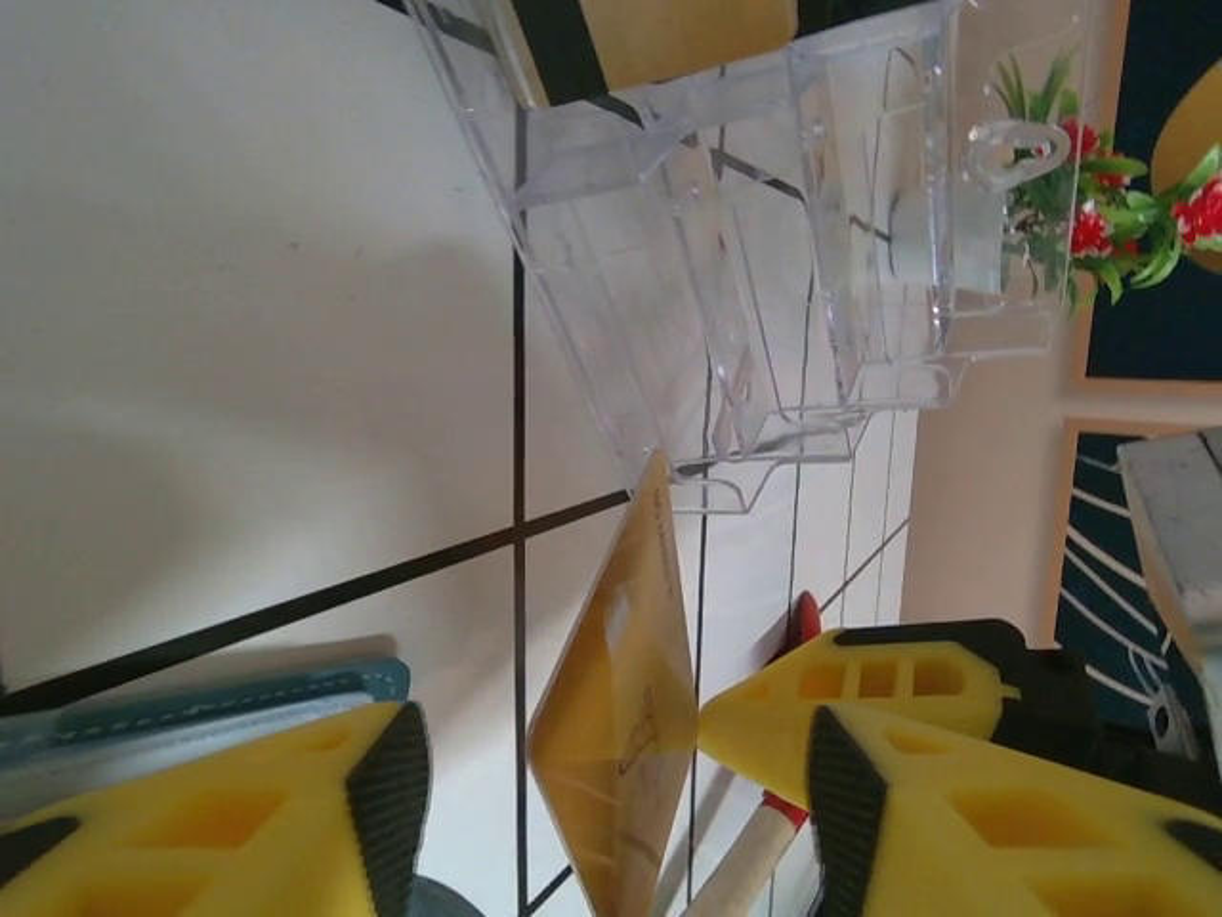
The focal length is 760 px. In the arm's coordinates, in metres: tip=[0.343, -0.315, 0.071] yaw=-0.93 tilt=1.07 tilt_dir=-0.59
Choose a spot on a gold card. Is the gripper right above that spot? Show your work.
Gold card: pixel (613, 726)
Going straight down, the gripper lands at: (575, 724)
Error right in the picture ≈ 0.011 m
Error up in the picture ≈ -0.006 m
Picture right, in the arm's axes = (cos(yaw), sin(yaw)) = (cos(-0.93), sin(-0.93)) = (0.598, -0.802)
Picture up, in the arm's axes = (-sin(yaw), cos(yaw)) = (0.802, 0.598)
Move = error right × picture right + error up × picture up = 0.011 × (0.598, -0.802) + (-0.006) × (0.802, 0.598) = (0.002, -0.012) m
Goal = tip + move = (0.343, -0.315) + (0.002, -0.012) = (0.345, -0.327) m
Distance to move = √(0.002² + (-0.012)²) = 0.012 m
Lined up (within 0.02 m)? 0.012 < 0.02, so yes
